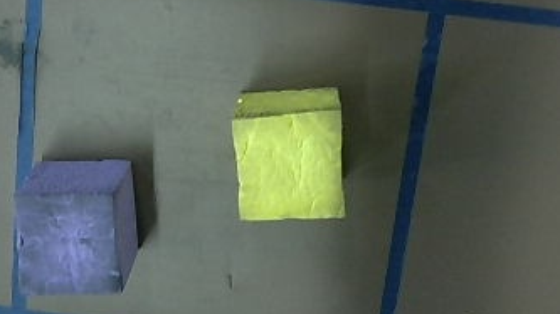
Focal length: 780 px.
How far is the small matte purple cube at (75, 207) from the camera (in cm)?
44.1
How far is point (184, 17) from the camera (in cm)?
44.5
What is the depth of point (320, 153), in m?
0.400
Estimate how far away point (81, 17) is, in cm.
44.8
